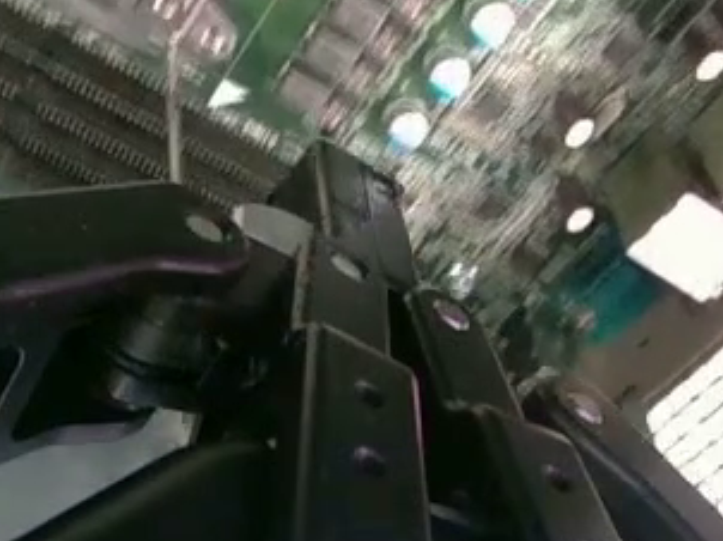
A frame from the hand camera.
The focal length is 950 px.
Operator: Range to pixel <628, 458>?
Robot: 11 cm
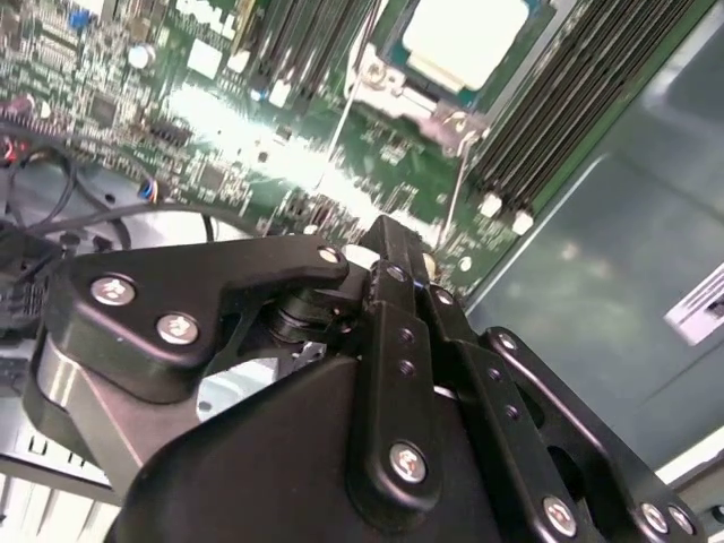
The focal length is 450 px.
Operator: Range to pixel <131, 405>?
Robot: 7 cm
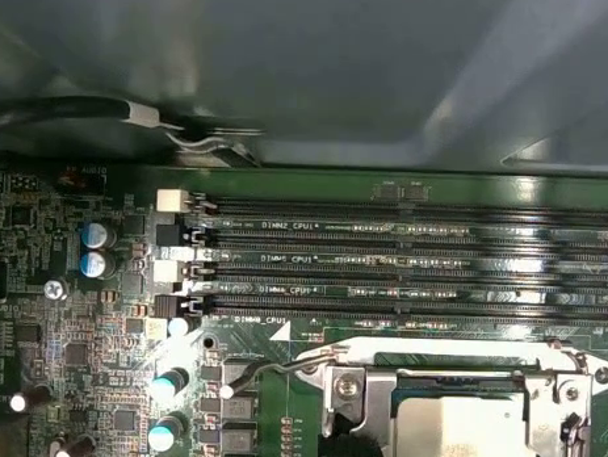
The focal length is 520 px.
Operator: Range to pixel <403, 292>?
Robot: 16 cm
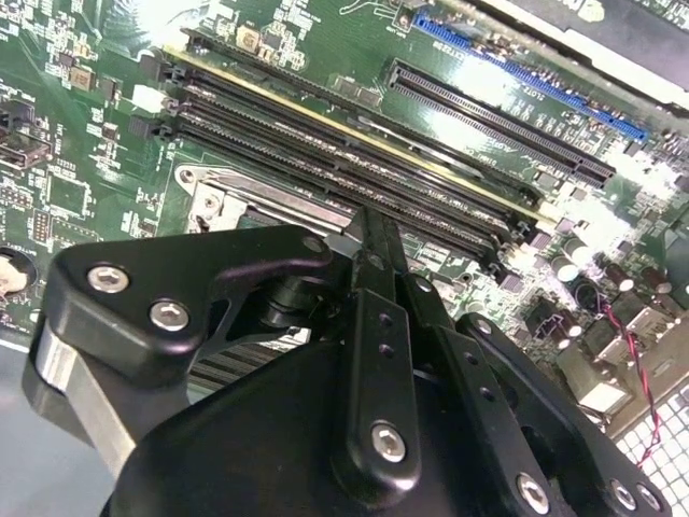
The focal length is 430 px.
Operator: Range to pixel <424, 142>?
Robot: 16 cm
